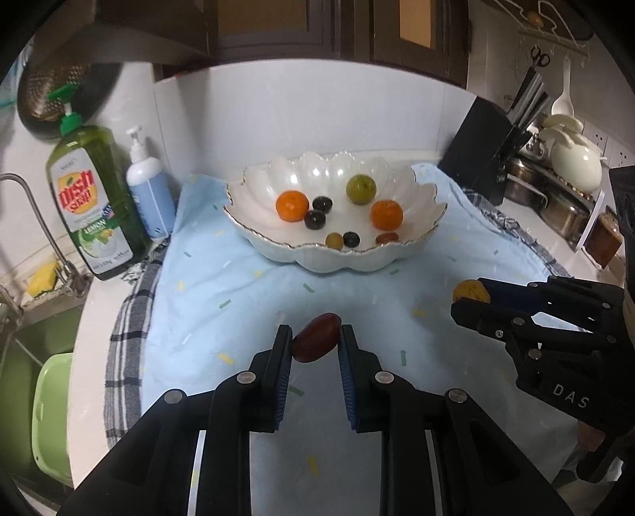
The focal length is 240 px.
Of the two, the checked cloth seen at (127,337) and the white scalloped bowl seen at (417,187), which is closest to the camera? the checked cloth
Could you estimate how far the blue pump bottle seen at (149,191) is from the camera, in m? 0.268 m
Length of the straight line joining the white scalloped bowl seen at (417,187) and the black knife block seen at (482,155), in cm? 22.9 cm
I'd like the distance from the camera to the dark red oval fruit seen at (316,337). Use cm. 11.7 cm
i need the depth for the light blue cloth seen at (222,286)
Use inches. 10.2 in
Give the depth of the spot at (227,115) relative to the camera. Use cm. 30.9 cm
